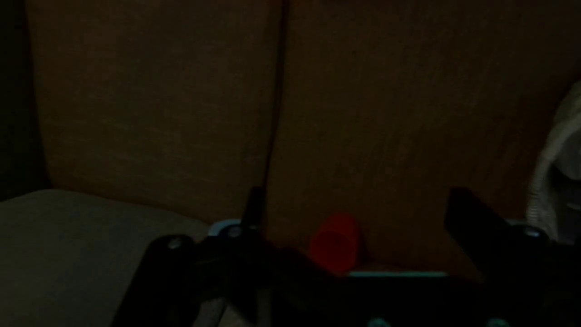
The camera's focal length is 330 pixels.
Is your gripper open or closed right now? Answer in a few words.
It's open.

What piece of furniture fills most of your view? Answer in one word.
Sofa

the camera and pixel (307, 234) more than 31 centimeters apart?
yes

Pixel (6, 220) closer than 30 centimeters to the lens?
no

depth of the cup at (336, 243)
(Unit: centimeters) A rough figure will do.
58

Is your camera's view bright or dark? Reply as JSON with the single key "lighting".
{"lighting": "dark"}

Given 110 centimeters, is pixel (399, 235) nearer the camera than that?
yes

